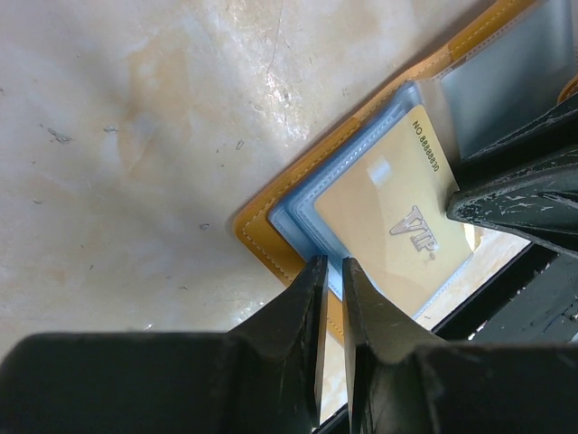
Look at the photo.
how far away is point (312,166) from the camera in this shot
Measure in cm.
13.4 cm.

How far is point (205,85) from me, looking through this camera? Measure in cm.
Point (205,85) sits about 11.3 cm away.

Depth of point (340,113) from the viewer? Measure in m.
Roughly 0.135 m.

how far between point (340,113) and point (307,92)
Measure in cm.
1.5 cm

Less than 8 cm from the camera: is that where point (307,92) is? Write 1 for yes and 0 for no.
0

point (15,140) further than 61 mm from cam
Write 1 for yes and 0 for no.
1

